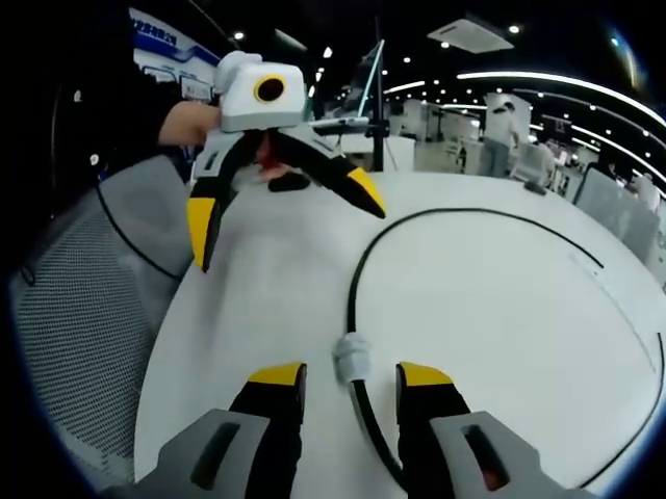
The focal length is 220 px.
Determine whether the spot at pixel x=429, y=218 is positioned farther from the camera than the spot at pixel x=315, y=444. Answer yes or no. yes
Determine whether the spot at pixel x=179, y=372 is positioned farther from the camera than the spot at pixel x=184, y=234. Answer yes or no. no
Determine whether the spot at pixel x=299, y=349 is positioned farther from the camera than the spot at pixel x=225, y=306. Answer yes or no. no
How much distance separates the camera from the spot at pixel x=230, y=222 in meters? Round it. 0.33
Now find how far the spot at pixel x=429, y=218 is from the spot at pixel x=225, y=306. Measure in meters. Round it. 0.30
